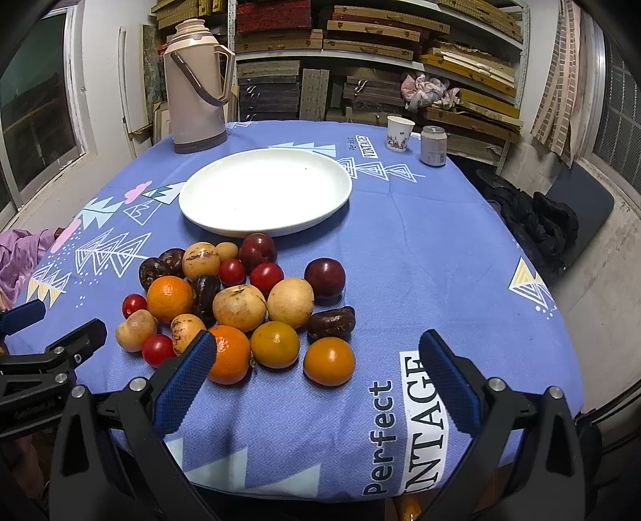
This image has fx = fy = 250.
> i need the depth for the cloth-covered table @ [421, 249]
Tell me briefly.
About 30.1 centimetres.
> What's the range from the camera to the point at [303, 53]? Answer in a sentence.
The camera is 104.6 centimetres from the point at [303, 53].
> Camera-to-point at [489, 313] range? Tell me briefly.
About 22.7 centimetres from the camera.
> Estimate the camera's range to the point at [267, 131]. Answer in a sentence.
It's roughly 63.7 centimetres from the lens.
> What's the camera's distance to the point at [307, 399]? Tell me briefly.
Maybe 16.9 centimetres.
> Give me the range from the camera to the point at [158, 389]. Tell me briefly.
About 6.2 centimetres.
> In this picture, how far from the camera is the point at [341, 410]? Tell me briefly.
16.2 centimetres.
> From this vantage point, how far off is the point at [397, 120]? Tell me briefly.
52.0 centimetres, roughly.
